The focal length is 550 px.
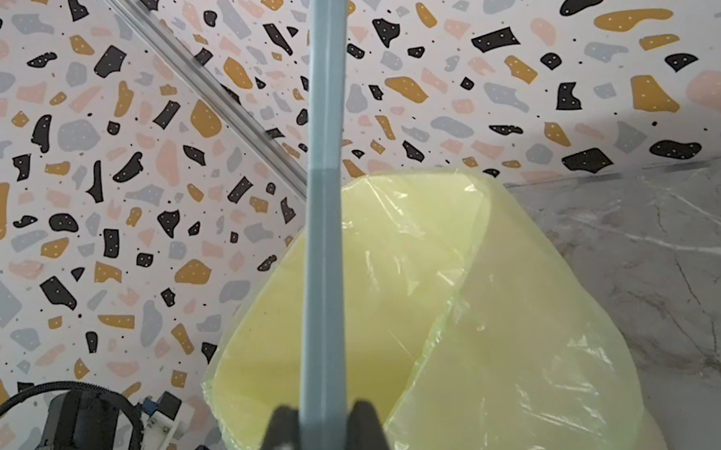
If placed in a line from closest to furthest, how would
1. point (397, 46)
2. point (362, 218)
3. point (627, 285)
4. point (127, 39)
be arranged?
point (362, 218) → point (627, 285) → point (397, 46) → point (127, 39)

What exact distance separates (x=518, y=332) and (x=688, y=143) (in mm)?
433

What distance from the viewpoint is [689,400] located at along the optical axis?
18.72 inches

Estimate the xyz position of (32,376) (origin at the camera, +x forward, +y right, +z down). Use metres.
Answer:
(0.800, -0.472, 0.198)

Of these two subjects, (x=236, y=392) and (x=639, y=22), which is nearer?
(x=236, y=392)

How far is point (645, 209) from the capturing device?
60.6 centimetres

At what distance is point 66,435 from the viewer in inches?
22.97

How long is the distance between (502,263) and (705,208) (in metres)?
0.358

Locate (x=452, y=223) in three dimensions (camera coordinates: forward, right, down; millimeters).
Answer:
(422, 67, -4)

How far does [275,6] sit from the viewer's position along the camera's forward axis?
733 mm

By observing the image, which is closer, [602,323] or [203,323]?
[602,323]

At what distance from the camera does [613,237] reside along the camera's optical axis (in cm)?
61.2

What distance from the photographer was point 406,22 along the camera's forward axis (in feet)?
2.141

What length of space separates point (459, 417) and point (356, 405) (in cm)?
21.0

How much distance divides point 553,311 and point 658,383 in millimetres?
252

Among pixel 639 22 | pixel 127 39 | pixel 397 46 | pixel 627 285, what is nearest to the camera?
pixel 639 22

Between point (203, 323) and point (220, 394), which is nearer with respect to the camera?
point (220, 394)

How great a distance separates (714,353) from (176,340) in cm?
74.0

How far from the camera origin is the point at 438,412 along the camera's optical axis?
0.949 ft

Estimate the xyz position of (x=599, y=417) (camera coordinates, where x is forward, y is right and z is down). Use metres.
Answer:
(0.298, 0.115, 0.084)

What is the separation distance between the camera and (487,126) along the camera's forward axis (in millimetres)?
734

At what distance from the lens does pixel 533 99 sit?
0.662 meters

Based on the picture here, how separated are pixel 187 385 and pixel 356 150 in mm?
456
